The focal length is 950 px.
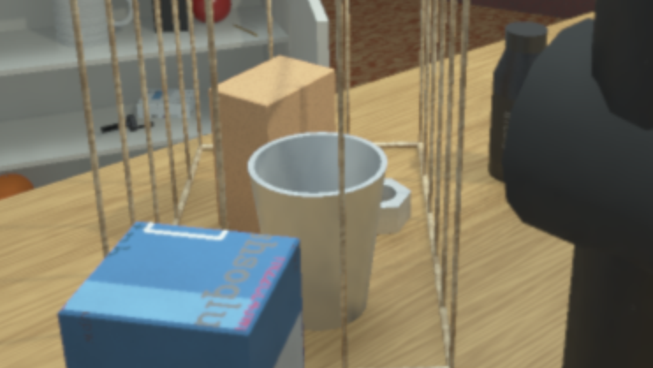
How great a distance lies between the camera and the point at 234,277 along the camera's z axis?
24.0cm

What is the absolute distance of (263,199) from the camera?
51.1 cm

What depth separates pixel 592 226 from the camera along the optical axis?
27.8cm

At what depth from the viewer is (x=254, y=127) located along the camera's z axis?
23.33 inches

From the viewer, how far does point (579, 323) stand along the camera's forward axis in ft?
1.010

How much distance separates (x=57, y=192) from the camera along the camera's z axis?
0.695 m

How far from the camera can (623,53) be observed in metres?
0.255

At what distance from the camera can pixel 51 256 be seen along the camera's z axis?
625 millimetres
